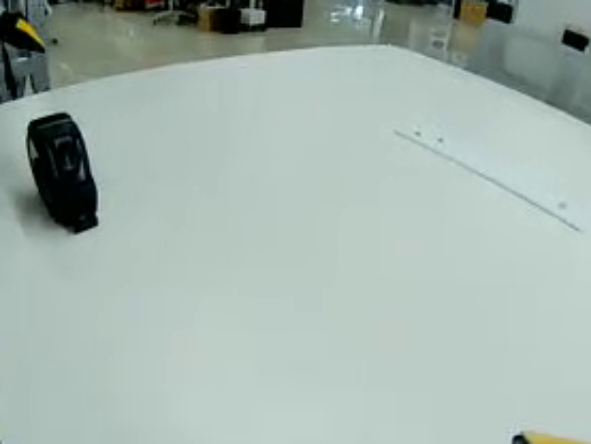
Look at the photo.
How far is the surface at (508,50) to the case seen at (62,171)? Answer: It's about 1.204 m.
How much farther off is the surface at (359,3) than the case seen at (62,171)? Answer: Around 5.163 m, I think.
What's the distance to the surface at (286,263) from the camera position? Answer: Depth: 0.360 m.
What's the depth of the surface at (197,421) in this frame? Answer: It's roughly 0.233 m from the lens.
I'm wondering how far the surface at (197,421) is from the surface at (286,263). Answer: That's roughly 0.157 m.
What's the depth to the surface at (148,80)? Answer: That's 0.733 m.
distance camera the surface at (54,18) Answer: About 4.696 m from the camera.
